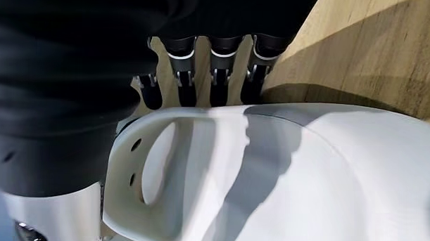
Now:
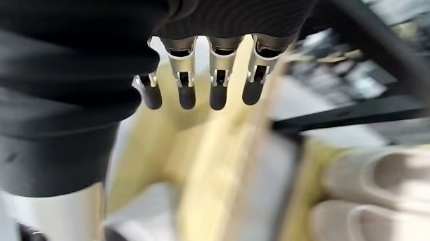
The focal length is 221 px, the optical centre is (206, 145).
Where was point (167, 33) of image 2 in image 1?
on the gripper
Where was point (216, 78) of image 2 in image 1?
on the gripper
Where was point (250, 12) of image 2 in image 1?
on the gripper
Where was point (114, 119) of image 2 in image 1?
on the gripper
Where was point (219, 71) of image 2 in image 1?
on the gripper
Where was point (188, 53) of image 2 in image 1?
on the gripper
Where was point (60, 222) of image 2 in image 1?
on the gripper
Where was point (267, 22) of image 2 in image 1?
on the gripper
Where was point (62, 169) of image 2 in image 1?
on the gripper
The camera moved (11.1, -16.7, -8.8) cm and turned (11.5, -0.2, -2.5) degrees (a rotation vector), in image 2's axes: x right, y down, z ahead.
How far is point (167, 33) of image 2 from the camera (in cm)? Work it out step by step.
Same point in image 1: it moves with the camera, so can't triangulate
Depth by eye ≈ 8.2 cm
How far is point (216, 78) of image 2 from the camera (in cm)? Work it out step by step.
Same point in image 1: it moves with the camera, so can't triangulate
Depth by eye ≈ 15.3 cm
